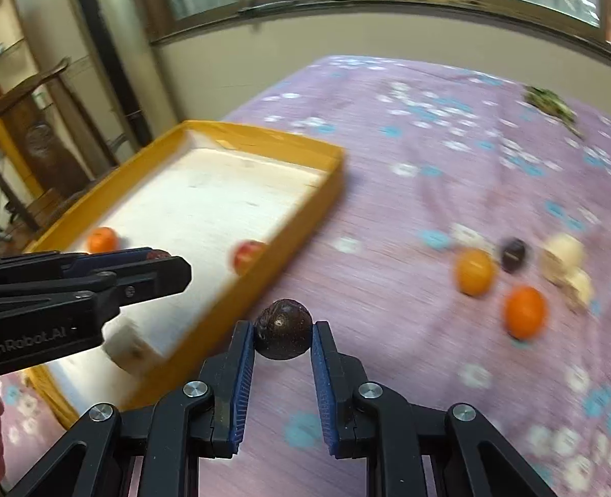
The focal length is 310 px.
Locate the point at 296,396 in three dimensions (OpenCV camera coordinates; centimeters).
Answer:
(-0.4, 8.9, 17.2)

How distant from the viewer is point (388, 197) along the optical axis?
0.282m

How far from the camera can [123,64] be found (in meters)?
1.313

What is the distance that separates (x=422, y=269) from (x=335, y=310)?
0.240 ft

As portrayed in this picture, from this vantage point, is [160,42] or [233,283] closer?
[233,283]

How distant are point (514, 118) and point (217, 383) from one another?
0.506 metres

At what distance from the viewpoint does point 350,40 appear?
1114 millimetres

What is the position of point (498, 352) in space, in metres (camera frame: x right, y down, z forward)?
(0.127, 0.067, 0.168)

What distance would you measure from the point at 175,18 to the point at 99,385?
2.195 meters

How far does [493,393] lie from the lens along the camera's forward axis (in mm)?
151

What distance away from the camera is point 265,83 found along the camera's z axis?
147.4 cm

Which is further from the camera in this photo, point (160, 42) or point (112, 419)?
point (160, 42)

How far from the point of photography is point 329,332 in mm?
111

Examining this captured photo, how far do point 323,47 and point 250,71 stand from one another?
0.450 metres

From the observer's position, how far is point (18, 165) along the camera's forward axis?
1212 millimetres

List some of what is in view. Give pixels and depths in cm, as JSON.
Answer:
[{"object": "round dark-brown wrinkled fruit", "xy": [283, 329], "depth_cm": 11.2}]

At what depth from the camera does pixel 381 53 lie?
3.609 ft

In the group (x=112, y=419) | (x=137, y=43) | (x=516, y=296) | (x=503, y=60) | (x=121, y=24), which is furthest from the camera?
(x=137, y=43)
